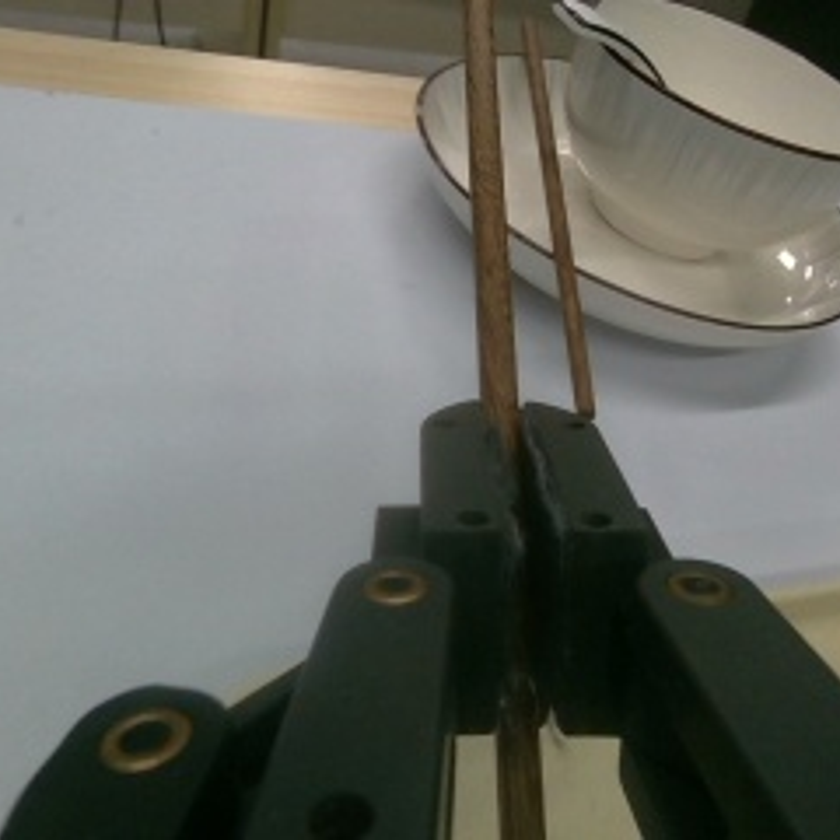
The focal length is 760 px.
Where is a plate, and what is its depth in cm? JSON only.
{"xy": [743, 299], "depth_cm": 28.9}
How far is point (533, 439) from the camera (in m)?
0.099
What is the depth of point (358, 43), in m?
1.456
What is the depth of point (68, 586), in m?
0.160
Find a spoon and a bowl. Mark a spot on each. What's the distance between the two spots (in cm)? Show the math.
Spoon: pixel (614, 40), depth ≈ 22.9 cm
Bowl: pixel (726, 152), depth ≈ 23.4 cm
Gap in the image plane ≈ 4.8 cm
Depth gap = 23.4 - 22.9 = 0.5 cm
Total distance = √(gap in the image plane² + depth gap²) = √(4.8² + 0.5²) = 4.8 cm
